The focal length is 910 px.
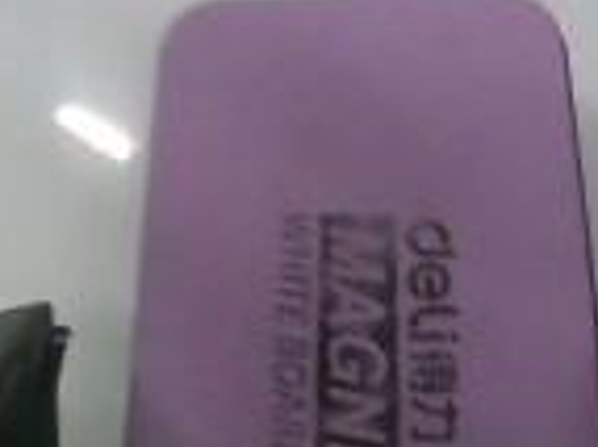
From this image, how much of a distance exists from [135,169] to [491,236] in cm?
7.1

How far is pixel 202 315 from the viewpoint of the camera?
86 millimetres

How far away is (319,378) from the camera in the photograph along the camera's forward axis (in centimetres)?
8.3

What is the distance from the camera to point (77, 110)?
149mm

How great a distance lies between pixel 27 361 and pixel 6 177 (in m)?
0.067

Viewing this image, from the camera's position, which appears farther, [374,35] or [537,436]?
[374,35]

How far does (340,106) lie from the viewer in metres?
0.097

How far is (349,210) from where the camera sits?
0.091 metres

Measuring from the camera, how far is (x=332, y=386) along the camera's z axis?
3.24 inches

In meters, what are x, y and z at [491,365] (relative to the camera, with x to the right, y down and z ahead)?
(0.017, 0.013, 0.083)

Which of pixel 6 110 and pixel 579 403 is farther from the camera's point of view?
pixel 6 110

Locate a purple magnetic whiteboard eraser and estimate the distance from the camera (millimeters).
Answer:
[361, 202], 95 millimeters

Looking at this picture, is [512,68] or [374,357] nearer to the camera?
[374,357]

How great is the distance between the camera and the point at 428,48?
11.5 centimetres

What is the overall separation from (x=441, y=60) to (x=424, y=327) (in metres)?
0.042

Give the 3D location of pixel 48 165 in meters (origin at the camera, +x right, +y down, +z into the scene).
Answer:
(-0.040, -0.009, 0.145)

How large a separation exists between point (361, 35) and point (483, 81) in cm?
1.8

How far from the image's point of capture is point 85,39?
0.156 meters
